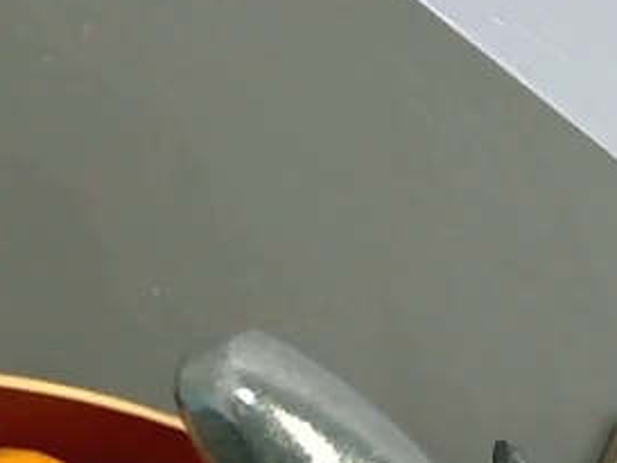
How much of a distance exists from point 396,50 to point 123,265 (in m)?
0.228

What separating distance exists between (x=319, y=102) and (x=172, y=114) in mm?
80

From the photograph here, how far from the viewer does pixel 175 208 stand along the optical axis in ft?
0.852

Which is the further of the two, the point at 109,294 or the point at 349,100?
the point at 349,100

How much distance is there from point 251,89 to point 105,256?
11.0cm

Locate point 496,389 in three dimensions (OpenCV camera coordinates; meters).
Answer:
(0.069, 0.058, 0.317)

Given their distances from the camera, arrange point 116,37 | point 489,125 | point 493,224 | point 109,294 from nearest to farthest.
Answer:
point 109,294 < point 116,37 < point 493,224 < point 489,125

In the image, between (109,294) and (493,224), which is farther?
(493,224)

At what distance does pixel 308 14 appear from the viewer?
1.252 feet

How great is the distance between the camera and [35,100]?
24.9 cm

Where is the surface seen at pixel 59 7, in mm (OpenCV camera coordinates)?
(-70, -63, 278)

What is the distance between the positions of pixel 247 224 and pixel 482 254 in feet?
0.426

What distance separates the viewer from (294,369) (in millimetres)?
65

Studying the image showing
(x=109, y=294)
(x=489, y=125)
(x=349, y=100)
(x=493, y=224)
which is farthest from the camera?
(x=489, y=125)

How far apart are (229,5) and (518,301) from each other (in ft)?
0.533

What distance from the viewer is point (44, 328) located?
20.8cm

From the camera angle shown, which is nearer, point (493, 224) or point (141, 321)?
point (141, 321)

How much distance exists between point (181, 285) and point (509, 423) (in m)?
0.137

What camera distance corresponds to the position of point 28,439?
0.166m

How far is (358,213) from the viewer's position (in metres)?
0.322

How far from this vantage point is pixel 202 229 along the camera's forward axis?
26.2 centimetres

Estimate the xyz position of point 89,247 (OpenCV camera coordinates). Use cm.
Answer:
(-5.4, 0.5, 23.1)

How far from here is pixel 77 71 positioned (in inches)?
10.52
